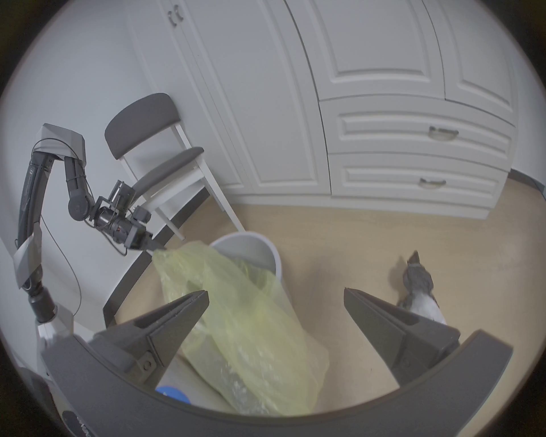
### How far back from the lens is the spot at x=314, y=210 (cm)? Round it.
69 cm.

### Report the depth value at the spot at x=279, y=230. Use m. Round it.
0.67 m or so.

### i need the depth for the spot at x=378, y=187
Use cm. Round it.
I'd say 48 cm.

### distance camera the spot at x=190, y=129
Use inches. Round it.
It's about 25 in away.

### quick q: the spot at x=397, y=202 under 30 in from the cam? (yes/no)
yes

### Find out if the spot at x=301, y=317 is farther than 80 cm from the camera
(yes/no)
no

